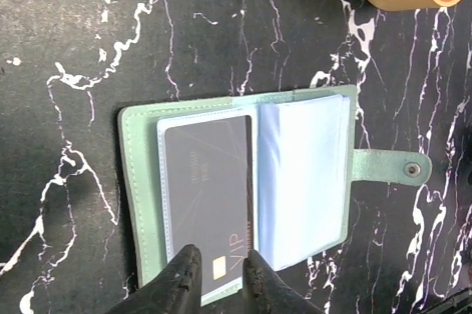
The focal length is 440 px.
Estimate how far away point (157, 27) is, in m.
0.18
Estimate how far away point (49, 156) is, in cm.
16.3
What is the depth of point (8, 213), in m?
0.16
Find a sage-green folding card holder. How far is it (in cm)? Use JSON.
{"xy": [386, 166], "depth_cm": 28.5}
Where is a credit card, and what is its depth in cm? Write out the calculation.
Pixel: (206, 146)
Edge pixels: (204, 117), (206, 293)
Span in the image = sqrt((206 - 204)**2 + (293 - 117)**2) = 176 px
True span ~ 8.7 cm
Depth = focal length * true span / span in the image = 440 * 8.7 / 176 = 21.7 cm
